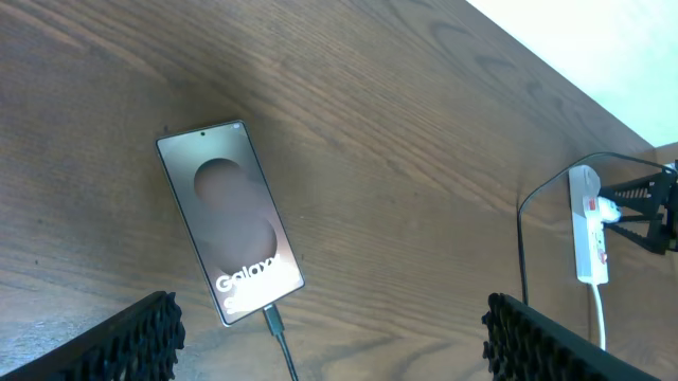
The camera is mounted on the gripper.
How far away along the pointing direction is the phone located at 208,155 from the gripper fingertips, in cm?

20.2 cm.

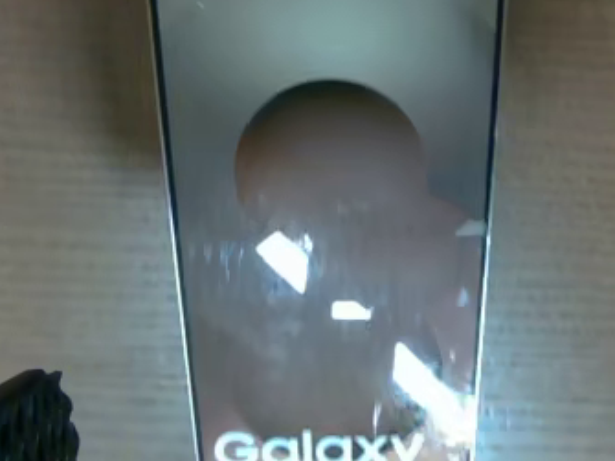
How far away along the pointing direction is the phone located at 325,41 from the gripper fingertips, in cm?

6.0 cm.

